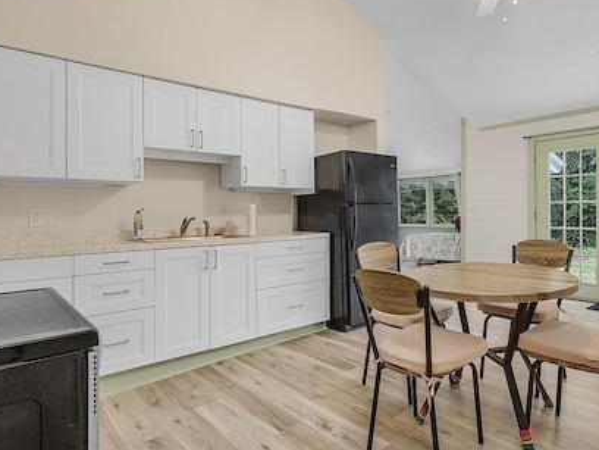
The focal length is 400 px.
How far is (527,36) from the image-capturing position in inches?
146

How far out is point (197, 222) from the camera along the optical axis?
12.0 feet

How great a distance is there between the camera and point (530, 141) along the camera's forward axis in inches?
197

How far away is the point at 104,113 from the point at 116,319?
1.38 m

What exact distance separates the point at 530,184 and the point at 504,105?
1.13 m

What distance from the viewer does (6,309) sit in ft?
3.60

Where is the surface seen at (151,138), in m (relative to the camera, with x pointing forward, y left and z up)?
(3.08, 1.04, 0.63)

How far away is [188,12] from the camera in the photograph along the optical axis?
3246 millimetres

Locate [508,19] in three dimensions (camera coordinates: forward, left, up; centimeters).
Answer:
(359, -204, 199)

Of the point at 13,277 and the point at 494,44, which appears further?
the point at 494,44

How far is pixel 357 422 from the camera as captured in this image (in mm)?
2123

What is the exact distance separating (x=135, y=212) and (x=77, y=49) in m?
1.17

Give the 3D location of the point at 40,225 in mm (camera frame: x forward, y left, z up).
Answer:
(2988, 1726, -5)

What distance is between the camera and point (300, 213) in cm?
427

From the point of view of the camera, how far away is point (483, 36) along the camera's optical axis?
393cm

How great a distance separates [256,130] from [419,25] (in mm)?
2181

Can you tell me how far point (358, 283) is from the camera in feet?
6.03

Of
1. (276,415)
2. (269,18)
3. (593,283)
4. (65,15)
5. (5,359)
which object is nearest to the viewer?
(5,359)

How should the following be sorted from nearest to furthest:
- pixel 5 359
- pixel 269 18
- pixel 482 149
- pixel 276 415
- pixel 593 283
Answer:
pixel 5 359, pixel 276 415, pixel 269 18, pixel 593 283, pixel 482 149

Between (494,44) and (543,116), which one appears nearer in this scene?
(494,44)

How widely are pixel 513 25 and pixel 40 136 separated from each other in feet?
13.3

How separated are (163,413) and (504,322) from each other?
314 centimetres

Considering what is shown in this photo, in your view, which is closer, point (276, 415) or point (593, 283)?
point (276, 415)
